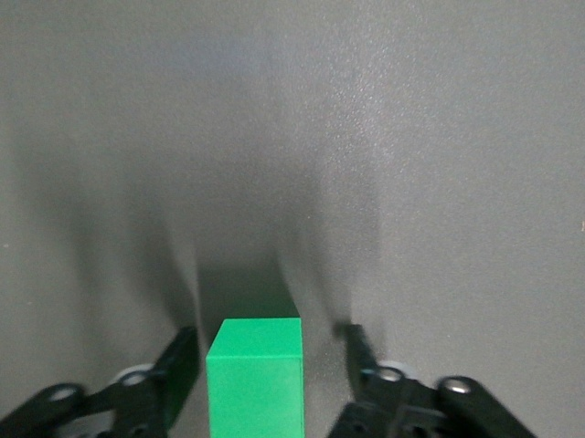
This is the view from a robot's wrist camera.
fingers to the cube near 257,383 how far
around 0.042 m
